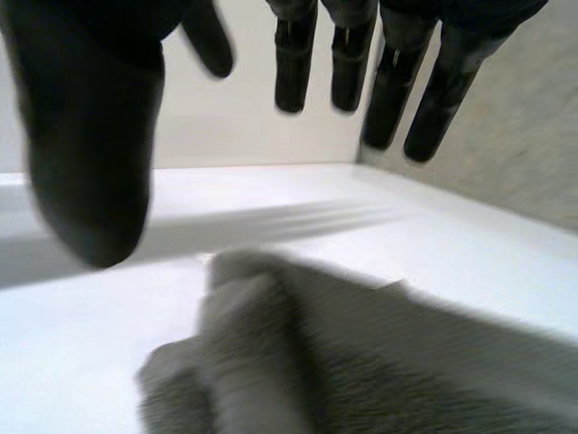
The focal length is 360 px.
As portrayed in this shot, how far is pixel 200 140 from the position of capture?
2.096ft

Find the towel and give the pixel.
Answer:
(361,363)

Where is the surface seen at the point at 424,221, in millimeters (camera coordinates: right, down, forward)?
(197, 11, 505)

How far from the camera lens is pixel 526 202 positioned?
60.3 cm

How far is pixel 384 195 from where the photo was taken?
621 millimetres

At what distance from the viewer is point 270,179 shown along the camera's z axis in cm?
62.6

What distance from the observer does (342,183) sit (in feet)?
2.196

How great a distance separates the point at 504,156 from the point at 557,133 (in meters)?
0.084

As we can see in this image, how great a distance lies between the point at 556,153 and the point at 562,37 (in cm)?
17.5

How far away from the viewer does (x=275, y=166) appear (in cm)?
73.2

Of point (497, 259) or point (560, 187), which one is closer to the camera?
point (497, 259)

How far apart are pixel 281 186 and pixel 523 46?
465 mm

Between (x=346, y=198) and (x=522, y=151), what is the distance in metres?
0.320

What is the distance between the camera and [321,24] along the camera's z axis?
2.309 ft

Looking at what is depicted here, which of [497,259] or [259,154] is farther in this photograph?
[259,154]

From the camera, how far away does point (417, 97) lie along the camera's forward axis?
0.752 meters

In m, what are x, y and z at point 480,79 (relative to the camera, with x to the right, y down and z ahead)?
(0.356, -0.246, 0.644)

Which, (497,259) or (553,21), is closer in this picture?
(497,259)
